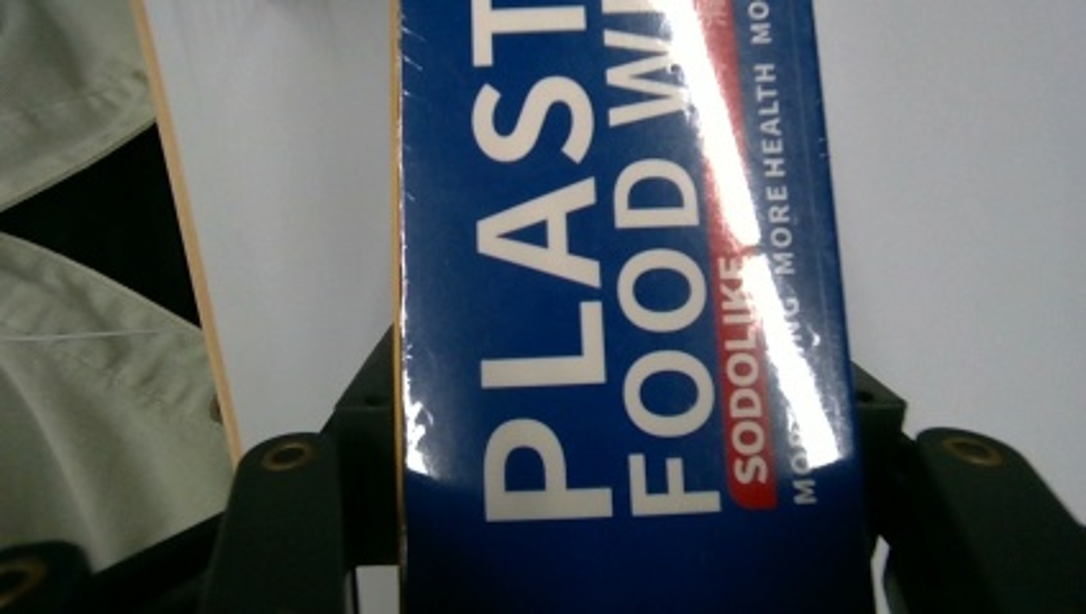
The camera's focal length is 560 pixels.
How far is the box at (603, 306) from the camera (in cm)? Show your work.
True size: about 5.7 cm
Endpoints: (399, 308), (845, 305)
Size in pixels = sqrt((845 - 399)^2 + (308 - 305)^2) = 446 px
Depth = focal length * true size / size in pixels = 560 * 5.7 / 446 = 7.2 cm
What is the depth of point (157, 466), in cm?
27.5
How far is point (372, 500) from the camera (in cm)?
7.1
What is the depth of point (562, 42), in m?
0.076
